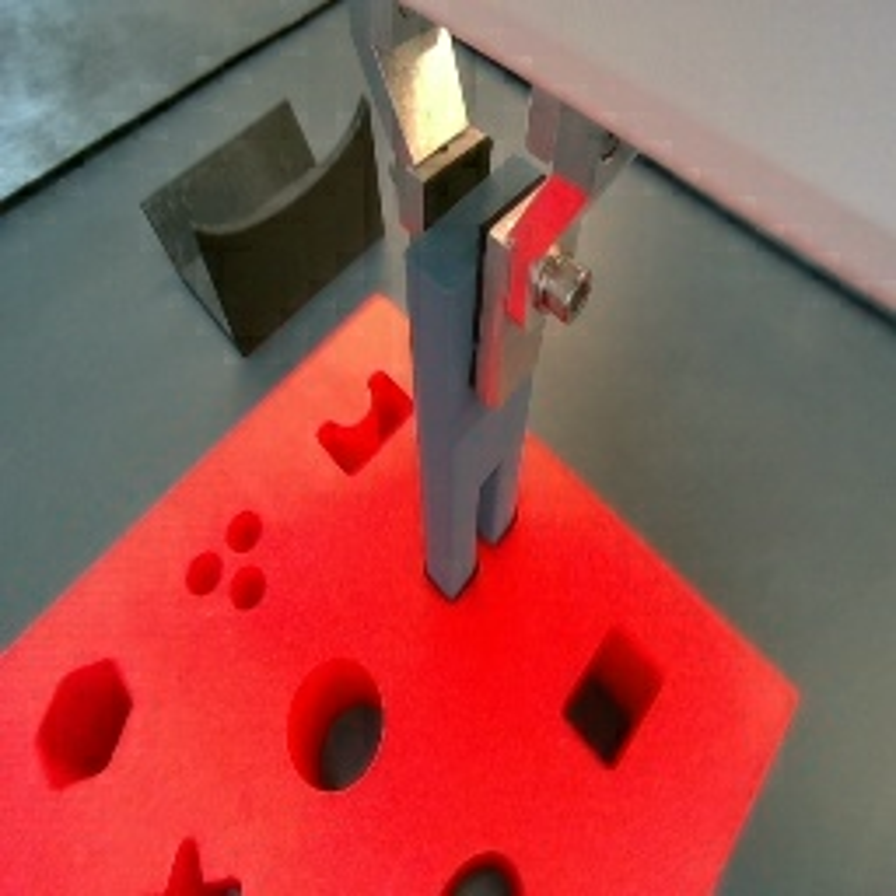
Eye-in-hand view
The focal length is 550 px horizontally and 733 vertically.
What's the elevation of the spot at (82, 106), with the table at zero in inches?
0.8 in
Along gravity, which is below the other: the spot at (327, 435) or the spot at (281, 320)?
the spot at (281, 320)
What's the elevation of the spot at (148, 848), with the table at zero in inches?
2.0 in
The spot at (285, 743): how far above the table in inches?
2.0 in
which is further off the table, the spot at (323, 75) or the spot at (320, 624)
the spot at (320, 624)
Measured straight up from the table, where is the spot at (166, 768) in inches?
2.0 in
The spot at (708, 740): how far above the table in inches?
2.0 in
